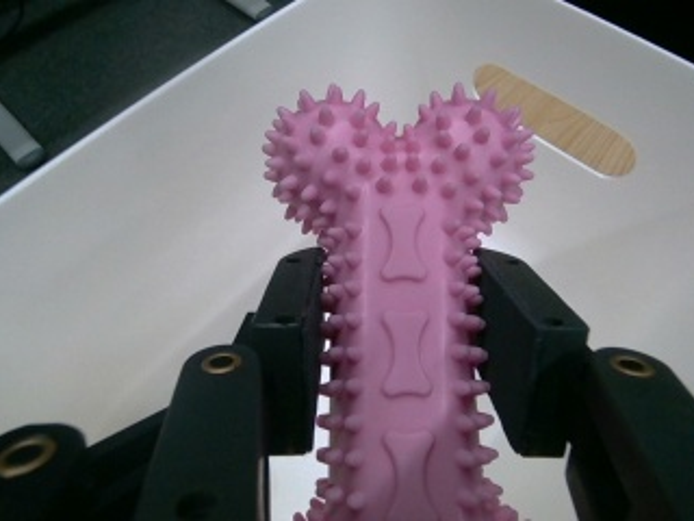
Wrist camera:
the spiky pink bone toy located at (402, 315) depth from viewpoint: 3.0 inches
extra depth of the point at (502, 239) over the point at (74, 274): 4.1 inches
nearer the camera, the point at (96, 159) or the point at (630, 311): The point at (96, 159)
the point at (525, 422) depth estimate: 2.9 inches
